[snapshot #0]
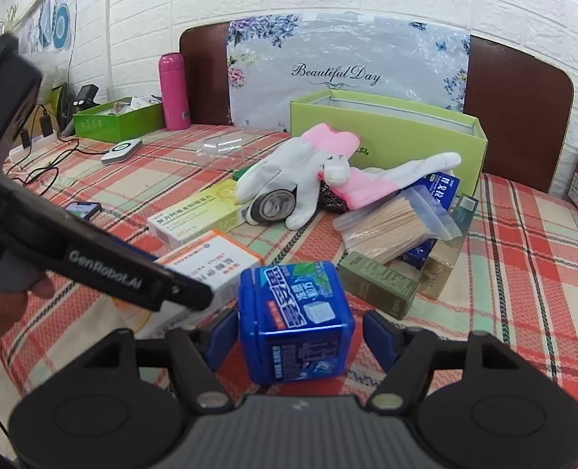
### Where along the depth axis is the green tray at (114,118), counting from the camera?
around 55.6 centimetres

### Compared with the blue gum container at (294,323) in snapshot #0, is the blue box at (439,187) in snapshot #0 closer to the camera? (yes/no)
no

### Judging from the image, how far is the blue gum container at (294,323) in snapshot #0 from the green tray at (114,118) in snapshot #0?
around 66.2 centimetres

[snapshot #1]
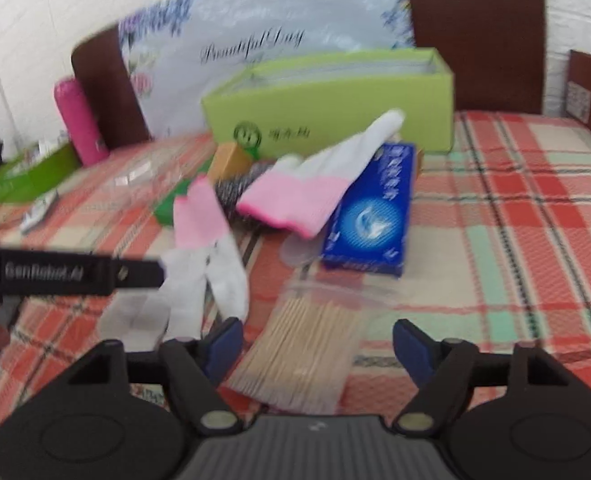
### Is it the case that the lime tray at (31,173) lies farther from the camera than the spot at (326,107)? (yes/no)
yes

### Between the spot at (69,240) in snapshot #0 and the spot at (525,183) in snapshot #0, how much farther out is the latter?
around 32.7 centimetres

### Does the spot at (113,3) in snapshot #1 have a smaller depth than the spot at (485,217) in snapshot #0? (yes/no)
no

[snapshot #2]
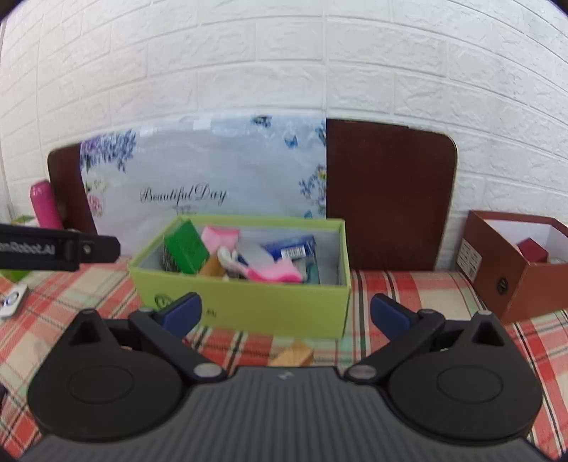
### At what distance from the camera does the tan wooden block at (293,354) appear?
around 25.7 centimetres

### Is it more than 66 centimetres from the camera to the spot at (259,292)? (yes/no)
no

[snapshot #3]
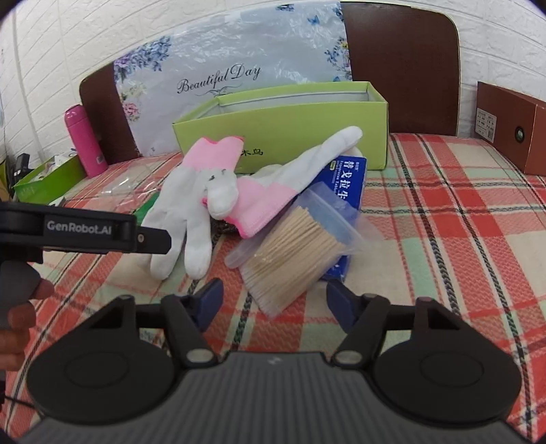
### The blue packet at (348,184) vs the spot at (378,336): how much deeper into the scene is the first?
around 13.4 centimetres

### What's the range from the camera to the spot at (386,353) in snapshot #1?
around 17.7 centimetres

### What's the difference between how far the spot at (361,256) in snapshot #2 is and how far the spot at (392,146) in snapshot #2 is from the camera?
around 7.8 centimetres

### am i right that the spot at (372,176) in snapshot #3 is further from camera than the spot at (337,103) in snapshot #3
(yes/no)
yes

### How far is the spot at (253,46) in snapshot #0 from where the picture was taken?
around 52.5 centimetres

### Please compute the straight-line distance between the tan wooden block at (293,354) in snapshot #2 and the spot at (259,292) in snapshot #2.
around 7.6 centimetres

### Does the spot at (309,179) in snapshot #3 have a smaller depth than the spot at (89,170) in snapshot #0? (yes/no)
yes

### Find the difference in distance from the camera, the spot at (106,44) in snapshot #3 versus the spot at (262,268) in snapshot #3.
around 20.5 centimetres

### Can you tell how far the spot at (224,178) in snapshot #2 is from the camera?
around 39.7 centimetres

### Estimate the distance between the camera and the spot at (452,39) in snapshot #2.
around 27.1 centimetres

